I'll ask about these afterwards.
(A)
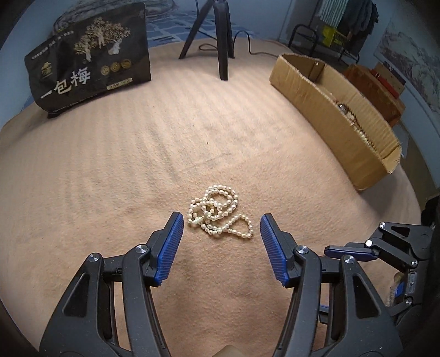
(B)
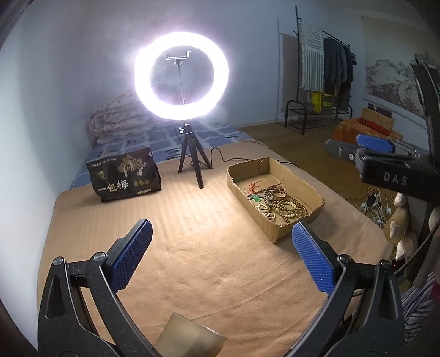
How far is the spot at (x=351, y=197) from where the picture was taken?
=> Around 87.3 cm.
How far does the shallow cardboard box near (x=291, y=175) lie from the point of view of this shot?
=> Around 47.4 cm.
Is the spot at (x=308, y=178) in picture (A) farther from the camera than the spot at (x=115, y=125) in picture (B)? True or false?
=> False.
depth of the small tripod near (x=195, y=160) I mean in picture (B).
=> Around 53.1 cm.
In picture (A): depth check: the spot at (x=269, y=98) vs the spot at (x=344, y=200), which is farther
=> The spot at (x=269, y=98).
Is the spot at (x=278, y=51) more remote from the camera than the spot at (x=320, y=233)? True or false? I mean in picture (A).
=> True.
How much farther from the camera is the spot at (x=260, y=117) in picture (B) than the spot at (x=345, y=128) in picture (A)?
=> 195.5 cm.
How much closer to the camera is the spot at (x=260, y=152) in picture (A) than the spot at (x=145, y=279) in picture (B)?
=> 8.2 cm.
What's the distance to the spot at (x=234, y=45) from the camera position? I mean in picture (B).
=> Around 148.8 cm.
